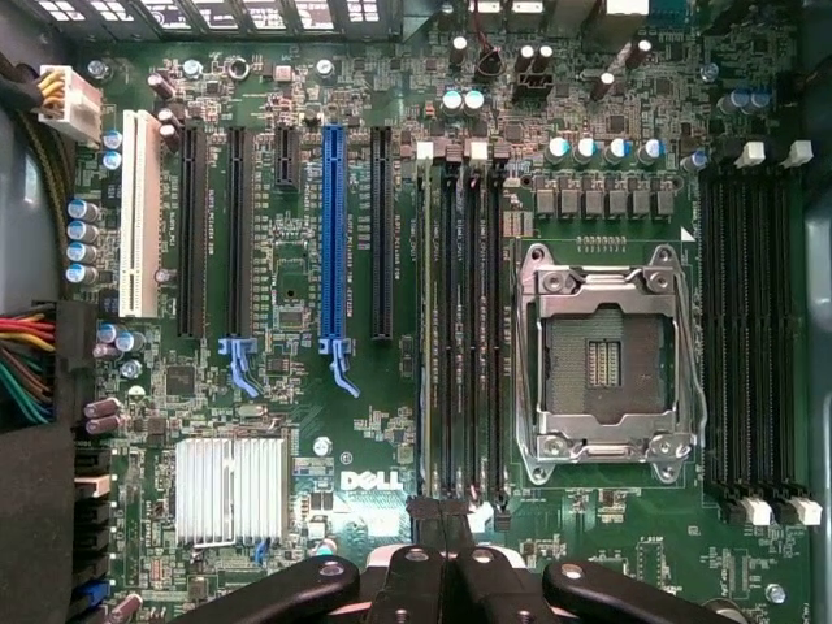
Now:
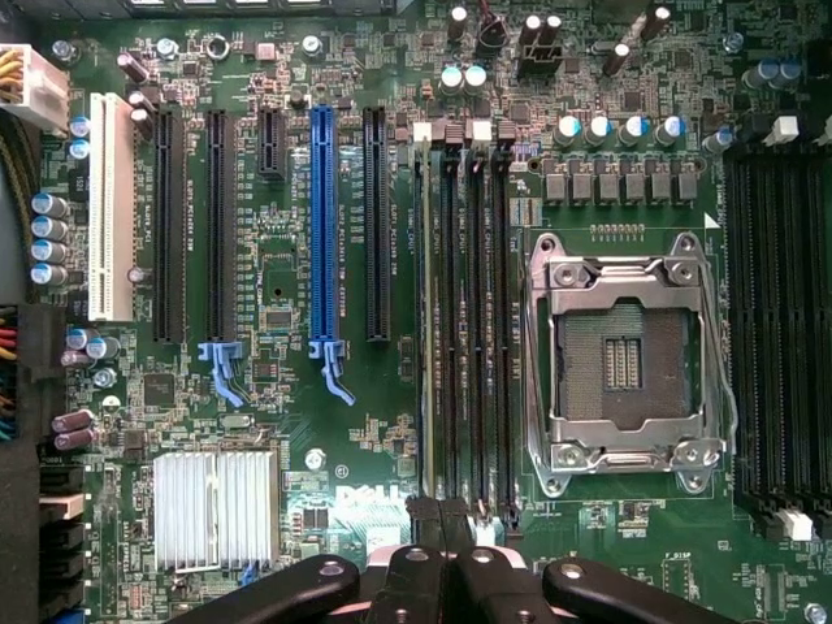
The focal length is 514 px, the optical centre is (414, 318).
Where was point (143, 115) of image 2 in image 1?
[171, 130]
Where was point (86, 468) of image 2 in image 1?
[113, 452]
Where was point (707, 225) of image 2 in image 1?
[683, 238]
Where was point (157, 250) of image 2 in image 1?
[182, 253]
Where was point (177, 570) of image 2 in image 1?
[195, 545]
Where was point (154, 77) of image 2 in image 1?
[180, 94]
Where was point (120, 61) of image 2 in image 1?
[150, 81]
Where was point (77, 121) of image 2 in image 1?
[110, 134]
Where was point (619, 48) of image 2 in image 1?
[605, 77]
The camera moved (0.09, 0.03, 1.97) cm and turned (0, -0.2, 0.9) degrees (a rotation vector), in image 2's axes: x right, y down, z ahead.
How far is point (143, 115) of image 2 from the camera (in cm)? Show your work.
Match in image 1: (171, 130)
Lens distortion: small
With the camera's turn undone = (171, 130) rotated by (0, 0.2, -0.9) degrees = (170, 134)
Disparity in x = 170 - 143 = 27 px
Pixels from centre = 170 - 414 = -244 px
Depth = (focal length * move right - pixels from centre * move ahead) / disparity = (514 * 0.09 - (-244) * 1.97) / 27 = (46.26 - (-480.68)) / 27 = 526.94 / 27 = 19.5 cm
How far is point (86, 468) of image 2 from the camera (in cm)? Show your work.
Match in image 1: (113, 452)
Lens distortion: small
With the camera's turn undone = (113, 452) rotated by (0, 0.2, -0.9) degrees = (118, 456)
Disparity in x = 118 - 86 = 32 px
Pixels from centre = 118 - 414 = -296 px
Depth = (focal length * move right - pixels from centre * move ahead) / disparity = (514 * 0.09 - (-296) * 1.97) / 32 = (46.26 - (-583.12)) / 32 = 629.38 / 32 = 19.7 cm
